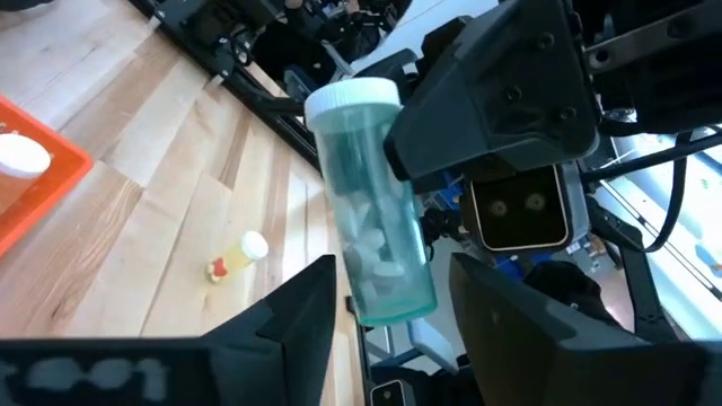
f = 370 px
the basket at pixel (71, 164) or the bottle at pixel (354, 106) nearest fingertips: The bottle.
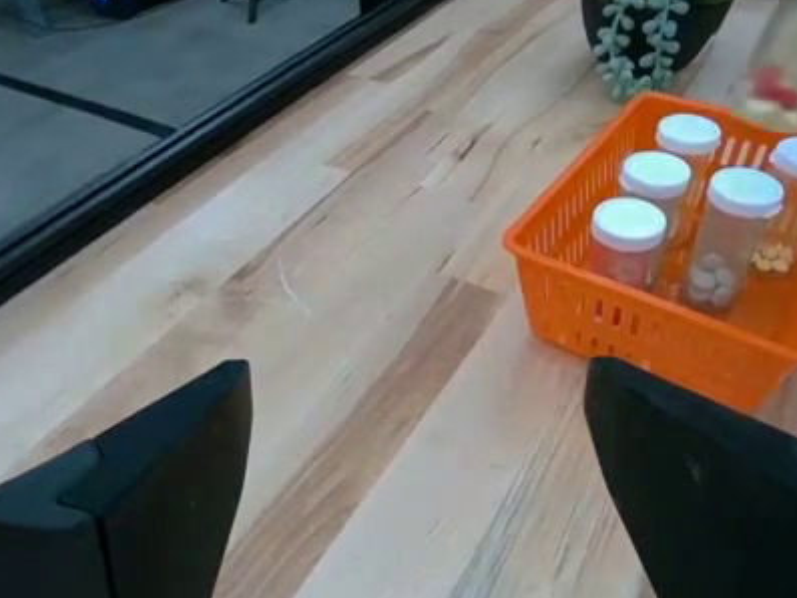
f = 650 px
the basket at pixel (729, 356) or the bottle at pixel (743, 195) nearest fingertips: The basket.
